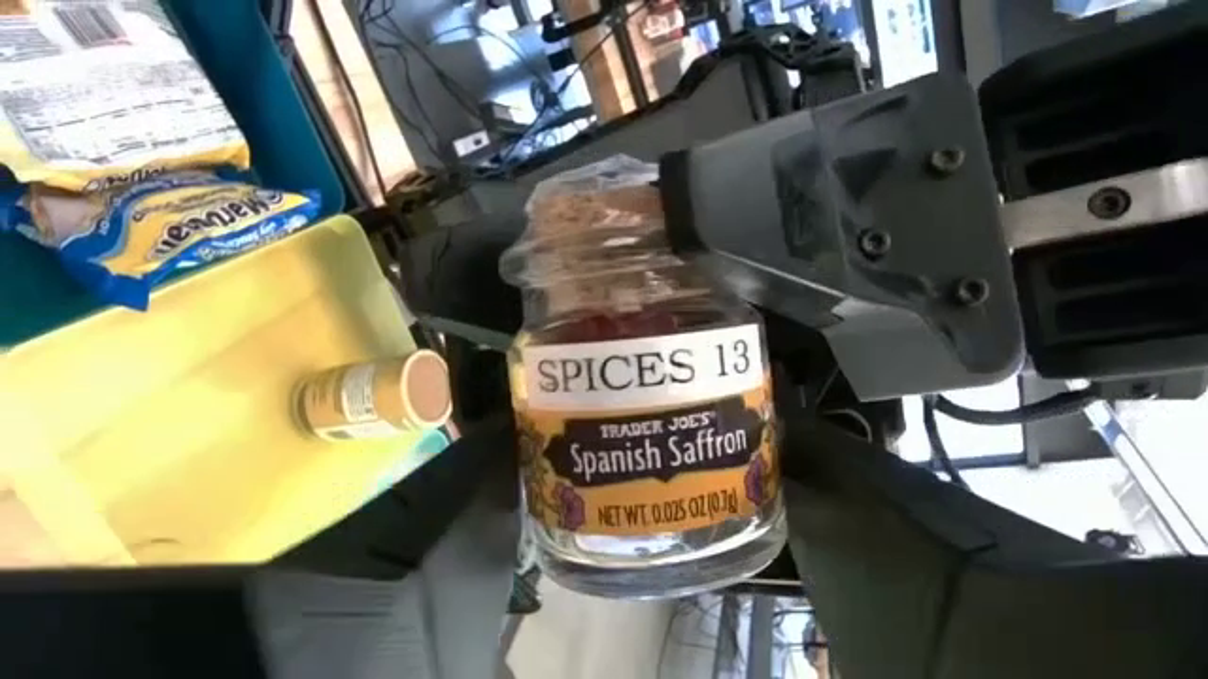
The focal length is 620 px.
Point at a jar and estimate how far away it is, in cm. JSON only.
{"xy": [635, 357], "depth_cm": 8.1}
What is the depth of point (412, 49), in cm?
183.3
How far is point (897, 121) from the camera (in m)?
0.107
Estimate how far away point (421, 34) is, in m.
1.901
